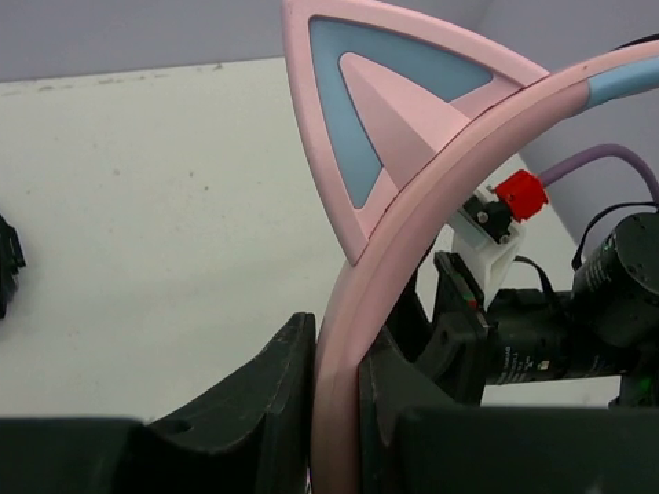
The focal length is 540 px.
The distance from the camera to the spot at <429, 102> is 0.10 m.
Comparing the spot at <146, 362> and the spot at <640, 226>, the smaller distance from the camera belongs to the spot at <640, 226>.
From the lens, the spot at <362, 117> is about 0.10 m away.
